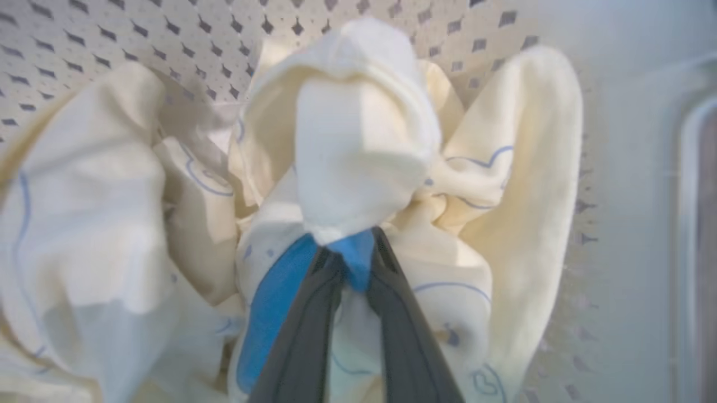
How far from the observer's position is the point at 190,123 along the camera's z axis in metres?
0.164

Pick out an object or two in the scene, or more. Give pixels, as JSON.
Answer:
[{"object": "clothes", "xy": [358, 140]}]
